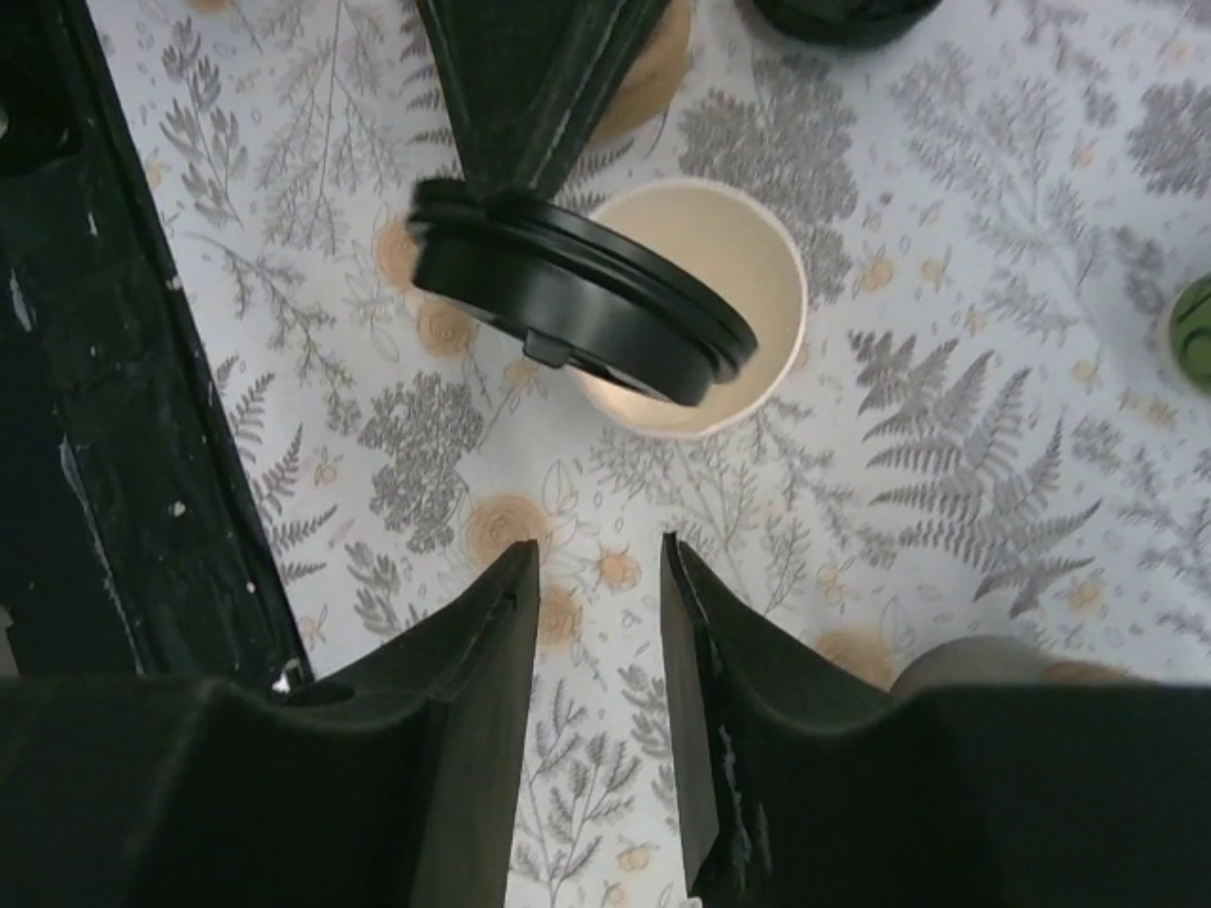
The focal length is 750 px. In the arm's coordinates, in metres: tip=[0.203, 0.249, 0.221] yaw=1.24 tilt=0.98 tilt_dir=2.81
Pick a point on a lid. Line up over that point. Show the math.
Lid: at (595, 303)
Where the gripper would land: (604, 548)
Error right in the picture ≈ 0.000 m
Error up in the picture ≈ 0.051 m
Picture right, in the arm's axes = (cos(yaw), sin(yaw)) = (cos(1.24), sin(1.24)) = (0.325, 0.946)
Picture up, in the arm's axes = (-sin(yaw), cos(yaw)) = (-0.946, 0.325)
Move = error right × picture right + error up × picture up = 0.000 × (0.325, 0.946) + 0.051 × (-0.946, 0.325) = (-0.048, 0.017) m
Goal = tip + move = (0.203, 0.249) + (-0.048, 0.017) = (0.155, 0.266) m
Length of the move = √((-0.048)² + 0.017²) = 0.051 m
Lined up before the move (within 0.02 m)? 0.051 ≥ 0.02, so no
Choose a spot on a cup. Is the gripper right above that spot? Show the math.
Cup: at (704, 226)
Where the gripper would land: (604, 548)
Error right in the picture ≈ 0.035 m
Error up in the picture ≈ 0.111 m
Picture right, in the arm's axes = (cos(yaw), sin(yaw)) = (cos(1.24), sin(1.24)) = (0.325, 0.946)
Picture up, in the arm's axes = (-sin(yaw), cos(yaw)) = (-0.946, 0.325)
Move = error right × picture right + error up × picture up = 0.035 × (0.325, 0.946) + 0.111 × (-0.946, 0.325) = (-0.094, 0.069) m
Goal = tip + move = (0.203, 0.249) + (-0.094, 0.069) = (0.109, 0.318) m
Length of the move = √((-0.094)² + 0.069²) = 0.117 m
Lined up (within 0.02 m)? 0.117 ≥ 0.02, so no
